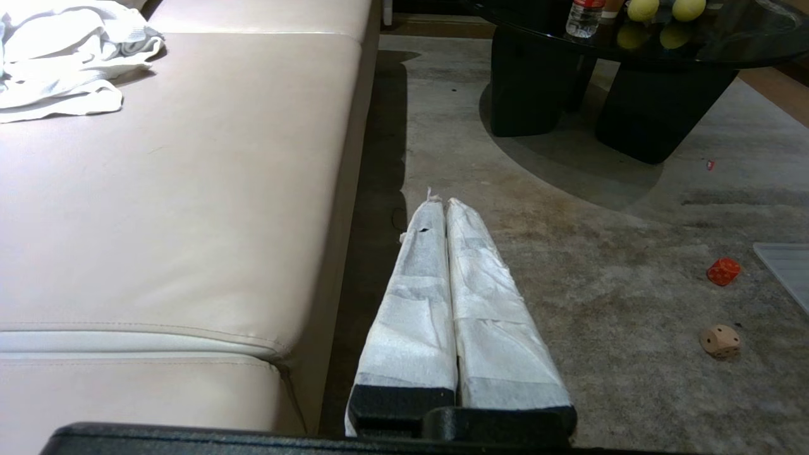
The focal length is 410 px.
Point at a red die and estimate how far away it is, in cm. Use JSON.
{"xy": [723, 271], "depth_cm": 95.3}
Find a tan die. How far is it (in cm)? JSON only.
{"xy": [720, 342], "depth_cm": 81.8}
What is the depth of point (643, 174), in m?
1.295
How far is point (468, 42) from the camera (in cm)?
200.8
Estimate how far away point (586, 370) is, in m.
0.816
